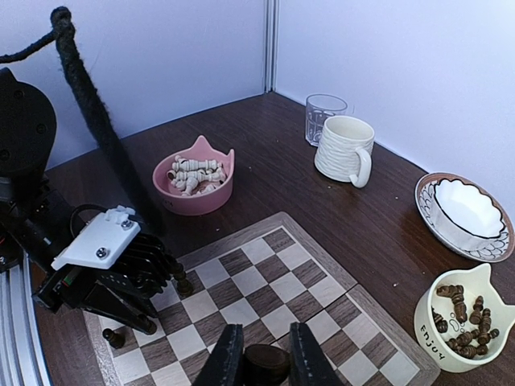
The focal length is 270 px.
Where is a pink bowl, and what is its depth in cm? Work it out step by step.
Location: (194, 205)
Opposite edges: (162, 201), (234, 156)
Span in the image = √((234 − 162)² + (201 − 156)²) = 85 px
Actual span ≈ 12.7 cm
Depth = focal length × actual span / span in the image = 270 × 12.7 / 85 = 40.3 cm
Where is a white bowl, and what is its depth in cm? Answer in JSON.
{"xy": [475, 279], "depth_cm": 26.6}
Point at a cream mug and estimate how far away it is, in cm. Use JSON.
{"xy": [342, 158], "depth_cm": 43.4}
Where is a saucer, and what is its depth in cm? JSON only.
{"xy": [492, 255], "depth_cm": 30.5}
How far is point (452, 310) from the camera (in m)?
0.261
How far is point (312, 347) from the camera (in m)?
0.073
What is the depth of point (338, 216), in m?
0.402
